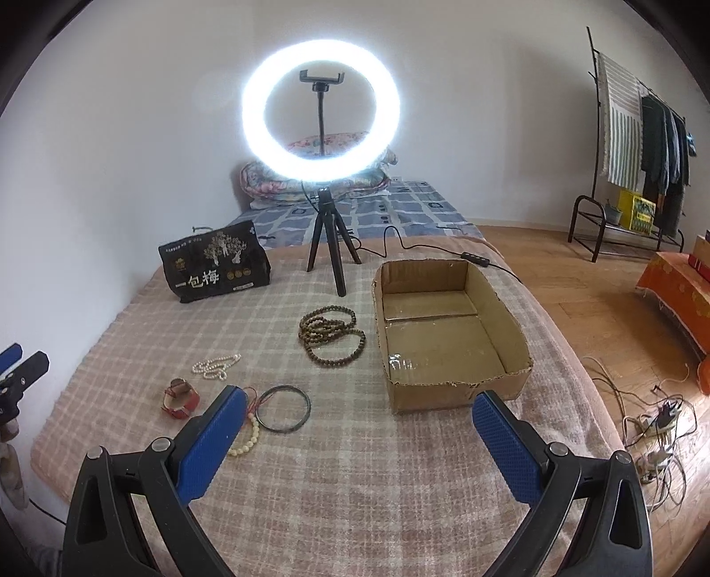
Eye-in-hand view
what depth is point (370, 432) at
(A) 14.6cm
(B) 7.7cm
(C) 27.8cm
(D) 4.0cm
C
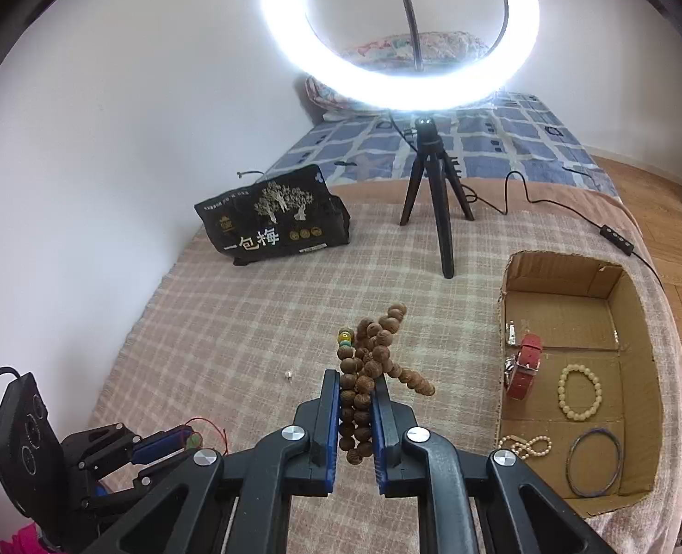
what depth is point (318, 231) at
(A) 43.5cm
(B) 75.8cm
A
